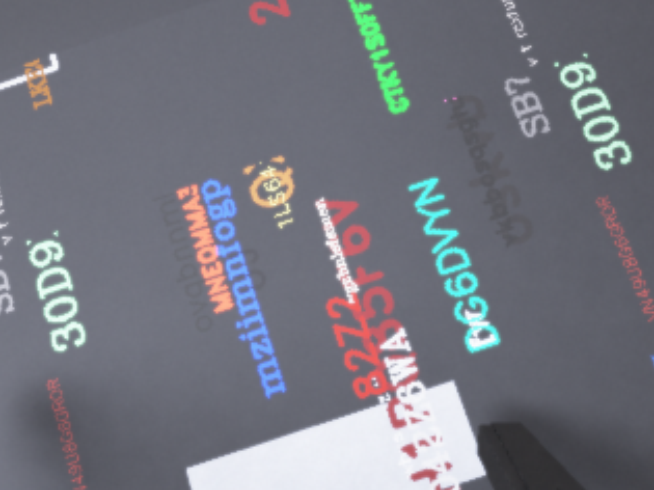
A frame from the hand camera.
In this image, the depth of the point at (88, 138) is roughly 13.1 centimetres.
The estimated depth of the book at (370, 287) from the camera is 12.7 centimetres.
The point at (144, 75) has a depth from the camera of 13.2 centimetres.
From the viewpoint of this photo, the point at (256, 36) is 13.3 centimetres away.
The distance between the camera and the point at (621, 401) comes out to 12.5 centimetres.
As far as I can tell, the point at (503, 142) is 13.0 centimetres from the camera.
